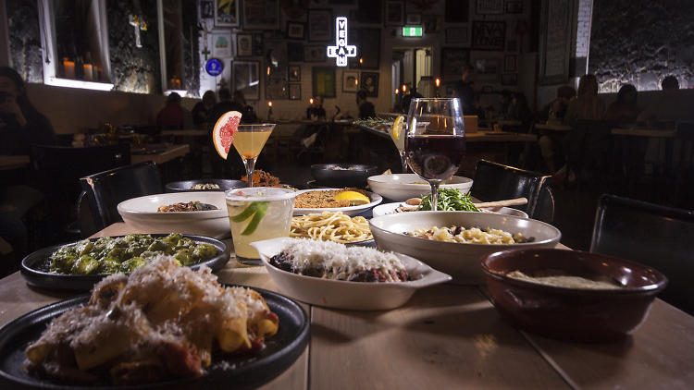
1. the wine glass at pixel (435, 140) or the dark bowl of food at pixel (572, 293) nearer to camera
dark bowl of food
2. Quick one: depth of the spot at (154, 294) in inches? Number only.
20.3
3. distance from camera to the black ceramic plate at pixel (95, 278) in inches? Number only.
26.9
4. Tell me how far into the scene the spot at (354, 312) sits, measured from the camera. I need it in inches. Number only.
25.8
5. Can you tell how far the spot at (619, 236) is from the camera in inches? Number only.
40.4
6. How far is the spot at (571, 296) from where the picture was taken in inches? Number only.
21.6
